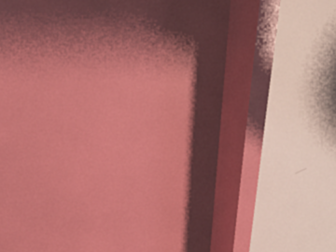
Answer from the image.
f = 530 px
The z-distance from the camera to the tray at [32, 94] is 18 centimeters.
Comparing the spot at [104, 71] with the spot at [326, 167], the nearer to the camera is the spot at [104, 71].
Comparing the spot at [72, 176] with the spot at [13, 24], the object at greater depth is the spot at [72, 176].
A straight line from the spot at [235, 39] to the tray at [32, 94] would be 7 centimeters long.
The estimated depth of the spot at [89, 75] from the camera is 18 centimeters.
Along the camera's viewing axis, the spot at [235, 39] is 17 centimeters out.
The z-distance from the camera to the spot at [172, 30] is 18 centimeters.
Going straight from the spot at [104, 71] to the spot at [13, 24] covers 3 centimeters.
